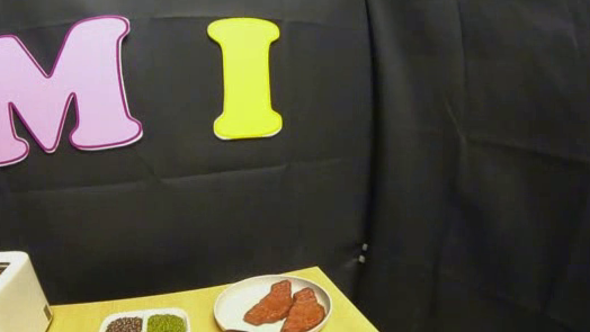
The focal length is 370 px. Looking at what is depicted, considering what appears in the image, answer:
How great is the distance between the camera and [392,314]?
0.96 metres

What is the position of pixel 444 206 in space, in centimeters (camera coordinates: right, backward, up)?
(38.5, -86.2, -10.7)

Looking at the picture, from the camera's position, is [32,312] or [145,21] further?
[145,21]

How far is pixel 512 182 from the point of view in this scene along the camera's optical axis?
726mm

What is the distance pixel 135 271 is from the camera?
2.386 feet

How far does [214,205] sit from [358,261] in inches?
19.32

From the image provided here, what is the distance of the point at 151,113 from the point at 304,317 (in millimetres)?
542

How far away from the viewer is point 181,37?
710mm

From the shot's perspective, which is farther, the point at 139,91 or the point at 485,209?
the point at 485,209

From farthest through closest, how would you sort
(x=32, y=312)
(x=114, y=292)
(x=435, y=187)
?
1. (x=435, y=187)
2. (x=114, y=292)
3. (x=32, y=312)

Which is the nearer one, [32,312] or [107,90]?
[32,312]

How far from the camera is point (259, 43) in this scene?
2.602 feet

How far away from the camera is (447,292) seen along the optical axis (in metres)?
0.84

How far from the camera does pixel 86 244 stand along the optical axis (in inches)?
26.34

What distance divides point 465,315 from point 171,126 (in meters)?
0.89

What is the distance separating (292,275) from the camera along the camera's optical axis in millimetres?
722

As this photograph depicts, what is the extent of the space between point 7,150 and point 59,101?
0.16 m

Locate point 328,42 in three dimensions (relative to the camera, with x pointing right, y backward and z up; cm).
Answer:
(9.8, -87.7, 35.6)

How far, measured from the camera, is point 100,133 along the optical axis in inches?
25.92

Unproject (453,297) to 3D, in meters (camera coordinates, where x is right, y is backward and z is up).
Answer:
(0.435, -0.827, -0.369)

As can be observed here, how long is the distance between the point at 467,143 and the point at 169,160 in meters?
0.69

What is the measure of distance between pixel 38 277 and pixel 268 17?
876 millimetres

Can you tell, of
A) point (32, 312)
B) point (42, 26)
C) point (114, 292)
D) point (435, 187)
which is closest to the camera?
point (32, 312)
